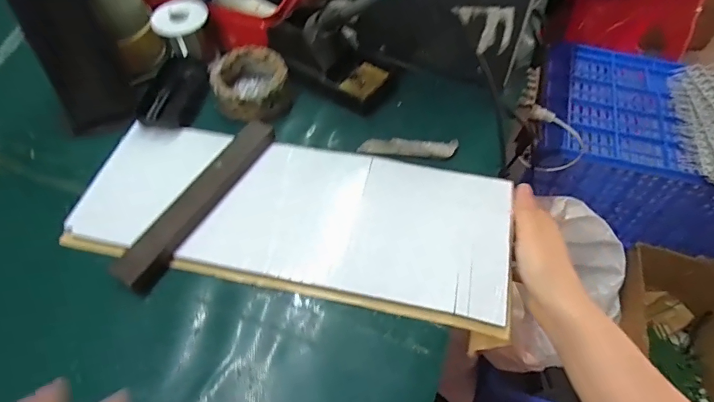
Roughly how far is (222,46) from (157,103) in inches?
4.80

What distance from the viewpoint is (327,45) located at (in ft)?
1.66

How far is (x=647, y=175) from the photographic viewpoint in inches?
34.64

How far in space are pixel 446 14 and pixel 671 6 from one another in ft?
3.46

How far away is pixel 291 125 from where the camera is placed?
50.7cm

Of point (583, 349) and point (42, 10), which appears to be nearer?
point (583, 349)

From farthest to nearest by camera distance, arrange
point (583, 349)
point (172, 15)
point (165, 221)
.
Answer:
point (172, 15) > point (165, 221) > point (583, 349)

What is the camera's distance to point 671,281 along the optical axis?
0.98 meters

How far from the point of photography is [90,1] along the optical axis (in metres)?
0.47

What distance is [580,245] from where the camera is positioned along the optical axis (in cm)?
84.9

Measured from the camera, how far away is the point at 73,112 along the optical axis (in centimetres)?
49.3

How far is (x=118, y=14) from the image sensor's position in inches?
19.86

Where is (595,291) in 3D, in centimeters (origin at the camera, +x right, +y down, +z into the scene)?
(45.2, 17.3, 84.3)

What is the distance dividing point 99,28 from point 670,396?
0.62m

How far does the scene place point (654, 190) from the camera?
2.968 feet

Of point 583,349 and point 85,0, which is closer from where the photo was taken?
point 583,349

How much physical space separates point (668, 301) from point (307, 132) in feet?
3.11

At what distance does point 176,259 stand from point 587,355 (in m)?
0.35

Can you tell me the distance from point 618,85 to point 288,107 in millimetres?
836

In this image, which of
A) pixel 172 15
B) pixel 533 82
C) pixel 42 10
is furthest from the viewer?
pixel 533 82

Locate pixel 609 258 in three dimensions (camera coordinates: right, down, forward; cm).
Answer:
(48.0, 10.9, 84.7)

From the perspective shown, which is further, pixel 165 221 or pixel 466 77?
pixel 466 77

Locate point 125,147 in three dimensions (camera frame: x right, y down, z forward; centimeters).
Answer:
(-24.6, -5.7, 46.7)
